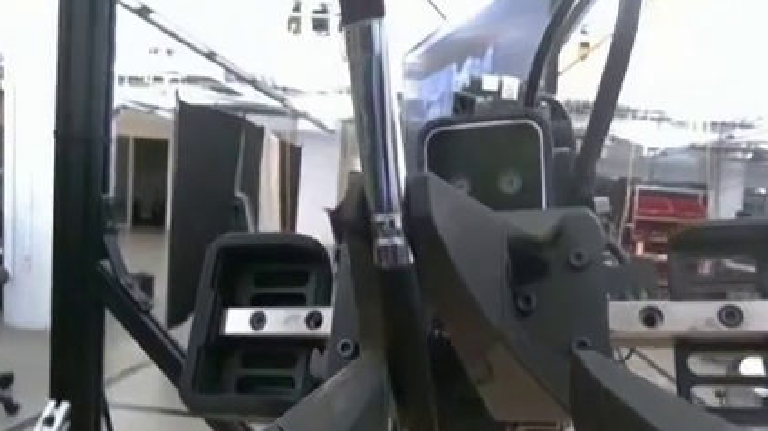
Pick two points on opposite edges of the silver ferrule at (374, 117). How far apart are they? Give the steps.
Physical span ≈ 3.9 cm
Edge pixels: (362, 23), (395, 265)
Apparent span = √((395 - 362)² + (265 - 23)²) = 244 px
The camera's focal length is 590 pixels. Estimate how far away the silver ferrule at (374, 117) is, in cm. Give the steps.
Distance = focal length × physical span / apparent span = 590 × 3.9 / 244 = 9.4 cm
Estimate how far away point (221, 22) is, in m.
4.386
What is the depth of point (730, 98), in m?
4.273
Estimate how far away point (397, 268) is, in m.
0.102
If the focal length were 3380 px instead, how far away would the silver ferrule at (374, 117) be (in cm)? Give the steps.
Distance = focal length × physical span / apparent span = 3380 × 3.9 / 244 = 54.0 cm
